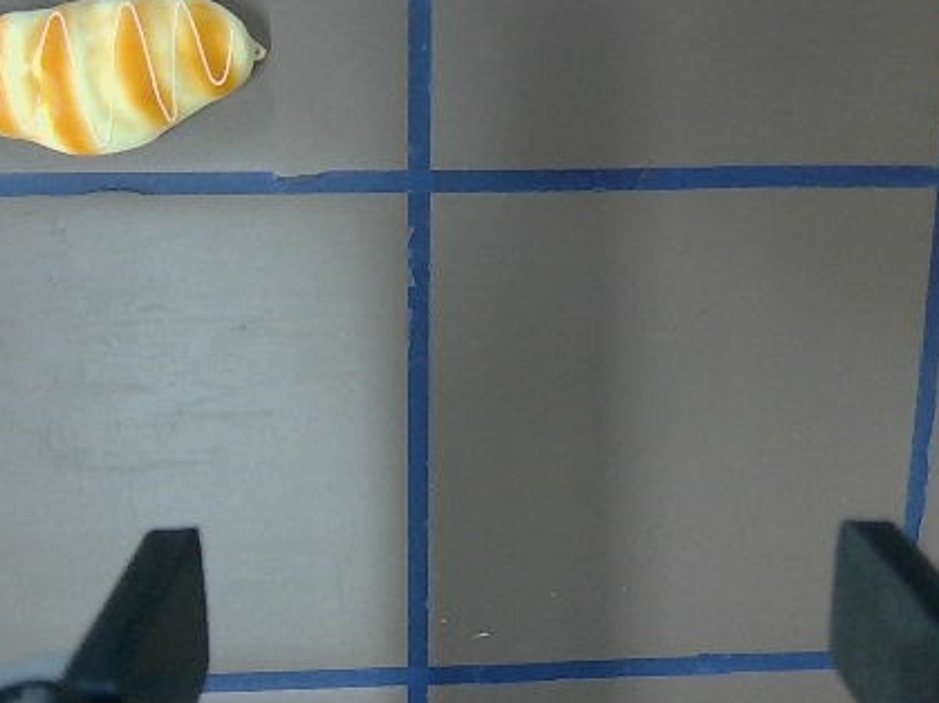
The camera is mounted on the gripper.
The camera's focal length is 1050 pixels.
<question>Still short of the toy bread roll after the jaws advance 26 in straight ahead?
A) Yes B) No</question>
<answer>B)</answer>
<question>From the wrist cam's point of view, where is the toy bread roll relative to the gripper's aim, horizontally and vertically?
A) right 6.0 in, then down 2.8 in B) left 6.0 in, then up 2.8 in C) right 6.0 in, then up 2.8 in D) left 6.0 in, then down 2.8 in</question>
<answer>B)</answer>
